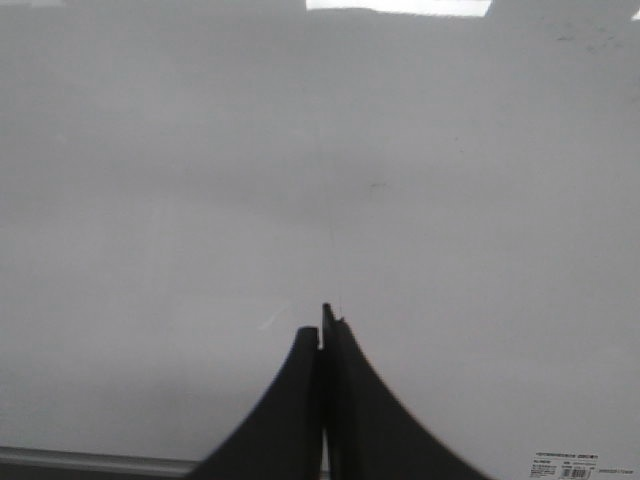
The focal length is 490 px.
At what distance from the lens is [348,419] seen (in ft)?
0.24

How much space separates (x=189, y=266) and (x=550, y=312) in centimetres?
24.0

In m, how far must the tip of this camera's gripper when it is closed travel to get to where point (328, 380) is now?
0.03

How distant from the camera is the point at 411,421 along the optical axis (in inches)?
2.95

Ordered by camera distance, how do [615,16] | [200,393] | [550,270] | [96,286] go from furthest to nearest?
[200,393] → [96,286] → [550,270] → [615,16]

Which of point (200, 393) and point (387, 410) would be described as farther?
point (200, 393)

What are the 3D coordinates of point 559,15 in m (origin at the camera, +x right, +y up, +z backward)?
(0.126, 0.111, -0.259)

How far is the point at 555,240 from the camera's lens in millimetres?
305

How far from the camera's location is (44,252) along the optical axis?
33.4 centimetres

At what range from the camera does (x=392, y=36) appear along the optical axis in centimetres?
26.9

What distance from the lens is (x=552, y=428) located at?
359 millimetres

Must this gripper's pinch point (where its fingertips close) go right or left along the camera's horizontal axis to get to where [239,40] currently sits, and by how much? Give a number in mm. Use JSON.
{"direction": "left", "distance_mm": 46}

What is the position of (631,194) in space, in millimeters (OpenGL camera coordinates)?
(184, 20, -291)

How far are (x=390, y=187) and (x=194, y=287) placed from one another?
149mm

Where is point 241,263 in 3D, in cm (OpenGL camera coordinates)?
(-5.0, -2.3, -32.7)

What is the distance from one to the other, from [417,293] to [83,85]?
242mm

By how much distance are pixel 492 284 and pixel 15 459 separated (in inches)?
15.83

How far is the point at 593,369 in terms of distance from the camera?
1.108 feet

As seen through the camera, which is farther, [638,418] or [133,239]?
[638,418]

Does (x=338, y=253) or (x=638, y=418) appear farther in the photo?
(x=638, y=418)

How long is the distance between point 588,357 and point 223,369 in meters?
0.25

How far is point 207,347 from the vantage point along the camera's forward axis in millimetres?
355

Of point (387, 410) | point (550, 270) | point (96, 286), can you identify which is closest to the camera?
point (387, 410)

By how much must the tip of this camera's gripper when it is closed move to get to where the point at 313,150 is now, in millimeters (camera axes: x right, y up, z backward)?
(-5, 79, -179)

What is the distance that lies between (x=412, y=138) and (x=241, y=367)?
0.665ft

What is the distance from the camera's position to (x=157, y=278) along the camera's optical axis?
336mm

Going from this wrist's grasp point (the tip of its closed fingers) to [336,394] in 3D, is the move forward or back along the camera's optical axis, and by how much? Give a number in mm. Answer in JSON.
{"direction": "back", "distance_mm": 33}
